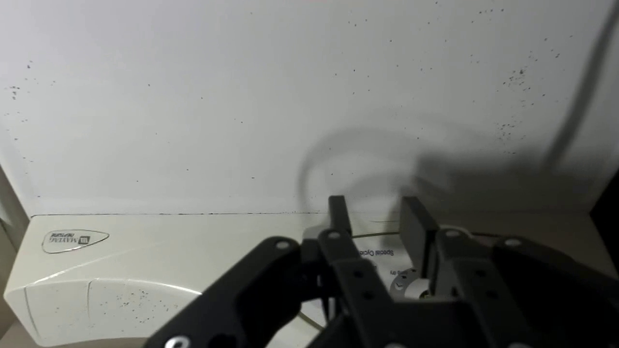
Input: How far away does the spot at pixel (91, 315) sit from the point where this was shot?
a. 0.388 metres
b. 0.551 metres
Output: a
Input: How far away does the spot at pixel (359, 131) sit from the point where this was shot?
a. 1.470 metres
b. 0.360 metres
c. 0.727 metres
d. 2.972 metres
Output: b
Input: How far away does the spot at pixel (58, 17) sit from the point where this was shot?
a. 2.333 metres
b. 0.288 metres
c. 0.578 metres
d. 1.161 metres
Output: b
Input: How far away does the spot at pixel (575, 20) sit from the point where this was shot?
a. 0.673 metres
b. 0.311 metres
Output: b
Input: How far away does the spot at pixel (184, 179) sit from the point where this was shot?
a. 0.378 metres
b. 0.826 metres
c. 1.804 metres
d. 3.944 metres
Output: a
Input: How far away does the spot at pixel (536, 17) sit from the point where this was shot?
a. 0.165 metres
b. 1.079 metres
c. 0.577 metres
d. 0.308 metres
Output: d
